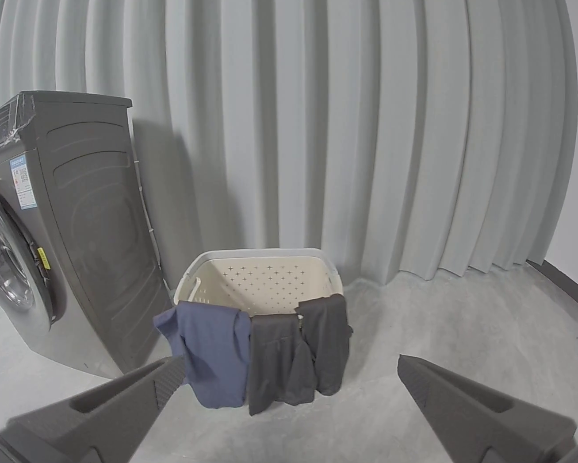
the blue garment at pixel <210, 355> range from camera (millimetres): 441
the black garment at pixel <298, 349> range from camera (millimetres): 448
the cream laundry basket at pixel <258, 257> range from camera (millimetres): 681
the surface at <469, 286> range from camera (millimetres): 1014
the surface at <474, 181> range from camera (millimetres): 893
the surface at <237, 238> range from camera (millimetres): 1014
